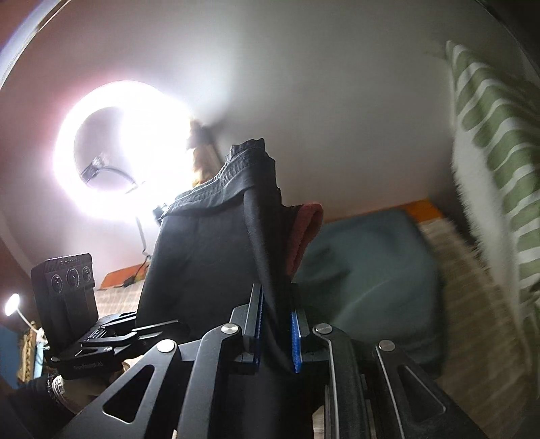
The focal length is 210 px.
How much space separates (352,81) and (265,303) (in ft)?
1.402

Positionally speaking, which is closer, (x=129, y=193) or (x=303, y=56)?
(x=303, y=56)

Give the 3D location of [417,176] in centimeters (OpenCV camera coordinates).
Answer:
(38.9, -14.4, 41.7)

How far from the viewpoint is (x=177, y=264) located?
16.1 centimetres

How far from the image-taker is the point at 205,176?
337 mm

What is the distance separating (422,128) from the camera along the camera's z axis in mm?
336

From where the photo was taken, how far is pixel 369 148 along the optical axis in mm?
396

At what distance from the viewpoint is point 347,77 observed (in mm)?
298

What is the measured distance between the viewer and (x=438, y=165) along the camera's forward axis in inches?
15.04

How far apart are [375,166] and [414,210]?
0.512 feet

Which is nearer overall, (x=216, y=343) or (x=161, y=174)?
(x=216, y=343)

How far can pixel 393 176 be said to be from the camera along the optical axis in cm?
43.1

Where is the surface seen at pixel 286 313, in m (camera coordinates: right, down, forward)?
(0.009, 0.043, 0.101)

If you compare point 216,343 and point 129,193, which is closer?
point 216,343

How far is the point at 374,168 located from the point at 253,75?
0.337m

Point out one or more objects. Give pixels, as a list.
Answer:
- pants (209, 257)
- bright ring light (118, 152)
- red cloth (307, 233)
- green-striped pillow (500, 149)
- teal-grey garment (365, 277)

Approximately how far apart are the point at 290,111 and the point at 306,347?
406 mm

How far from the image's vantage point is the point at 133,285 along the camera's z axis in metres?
0.562
